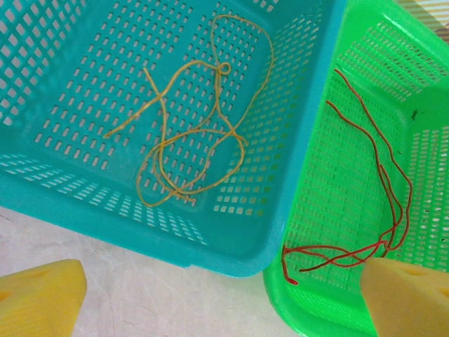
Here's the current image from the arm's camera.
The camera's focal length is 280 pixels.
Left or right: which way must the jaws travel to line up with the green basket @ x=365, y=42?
Right.
